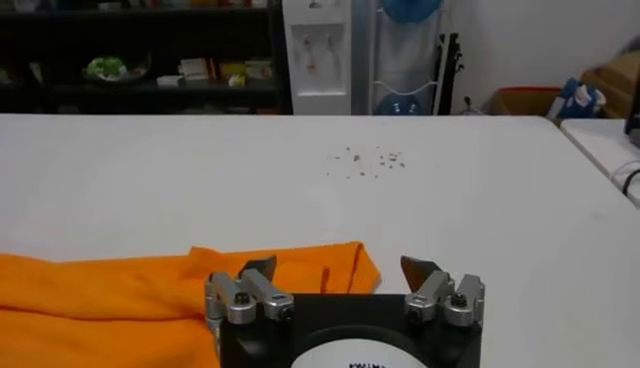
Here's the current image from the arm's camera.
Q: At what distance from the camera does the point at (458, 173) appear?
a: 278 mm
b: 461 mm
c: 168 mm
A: b
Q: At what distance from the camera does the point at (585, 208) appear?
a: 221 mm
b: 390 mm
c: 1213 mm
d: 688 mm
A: b
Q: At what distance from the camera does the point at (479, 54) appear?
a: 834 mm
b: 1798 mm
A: b
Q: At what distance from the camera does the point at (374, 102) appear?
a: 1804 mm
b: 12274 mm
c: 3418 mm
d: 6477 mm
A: a
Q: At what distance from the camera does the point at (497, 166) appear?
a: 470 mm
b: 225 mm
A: a
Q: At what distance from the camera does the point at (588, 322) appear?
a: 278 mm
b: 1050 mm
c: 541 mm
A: a
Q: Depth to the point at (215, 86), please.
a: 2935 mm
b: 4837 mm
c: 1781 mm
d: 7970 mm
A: c
